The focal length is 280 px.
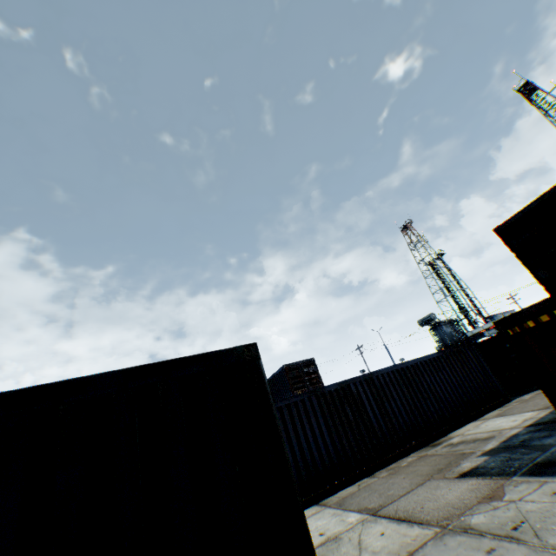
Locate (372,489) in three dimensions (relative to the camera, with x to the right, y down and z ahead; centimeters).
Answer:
(260, 584, 767)

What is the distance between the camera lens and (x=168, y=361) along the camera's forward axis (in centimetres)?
267

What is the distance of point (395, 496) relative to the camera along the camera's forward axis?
21.6 feet

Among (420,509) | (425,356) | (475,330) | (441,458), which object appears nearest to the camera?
(420,509)

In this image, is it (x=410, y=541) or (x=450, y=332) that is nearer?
(x=410, y=541)

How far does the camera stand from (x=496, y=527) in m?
4.03

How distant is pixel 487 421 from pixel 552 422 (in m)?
3.27

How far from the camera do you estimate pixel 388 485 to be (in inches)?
297

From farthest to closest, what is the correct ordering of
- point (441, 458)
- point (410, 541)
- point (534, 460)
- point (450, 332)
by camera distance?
point (450, 332)
point (441, 458)
point (534, 460)
point (410, 541)

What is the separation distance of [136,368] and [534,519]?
5681mm

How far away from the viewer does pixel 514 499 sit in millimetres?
4582

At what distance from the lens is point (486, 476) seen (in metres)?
5.88

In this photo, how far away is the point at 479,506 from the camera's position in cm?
477

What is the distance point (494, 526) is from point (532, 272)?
8.61 metres

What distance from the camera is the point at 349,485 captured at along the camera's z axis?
28.9 ft

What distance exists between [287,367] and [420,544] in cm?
1586

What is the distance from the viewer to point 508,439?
7.77m

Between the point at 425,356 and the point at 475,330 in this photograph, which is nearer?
the point at 425,356

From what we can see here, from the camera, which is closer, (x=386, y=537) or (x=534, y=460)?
(x=386, y=537)

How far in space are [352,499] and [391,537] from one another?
9.76 ft

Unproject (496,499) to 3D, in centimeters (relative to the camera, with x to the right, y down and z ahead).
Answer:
(376, 382, 479)

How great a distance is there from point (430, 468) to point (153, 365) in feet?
28.2

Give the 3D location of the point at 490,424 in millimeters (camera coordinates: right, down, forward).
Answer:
(7766, 5352, 10164)
